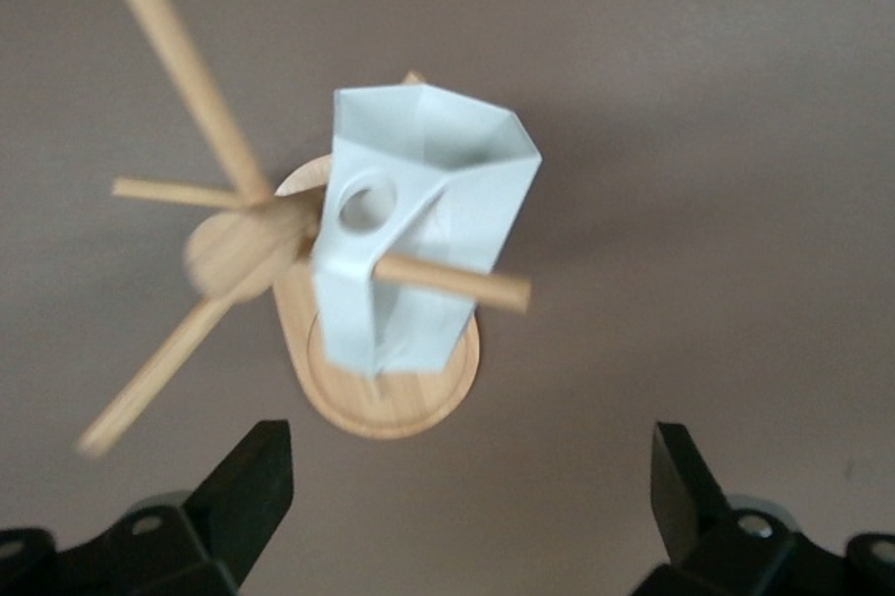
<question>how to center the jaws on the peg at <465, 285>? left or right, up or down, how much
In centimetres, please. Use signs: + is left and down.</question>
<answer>(0.4, -4.2)</answer>
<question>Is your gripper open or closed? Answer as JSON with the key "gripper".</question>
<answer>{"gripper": "open"}</answer>
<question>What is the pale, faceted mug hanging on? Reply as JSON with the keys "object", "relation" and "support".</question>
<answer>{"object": "pale faceted mug", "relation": "hanging on", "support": "peg of the wooden stand"}</answer>
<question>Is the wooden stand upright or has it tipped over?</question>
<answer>The wooden stand is upright.</answer>
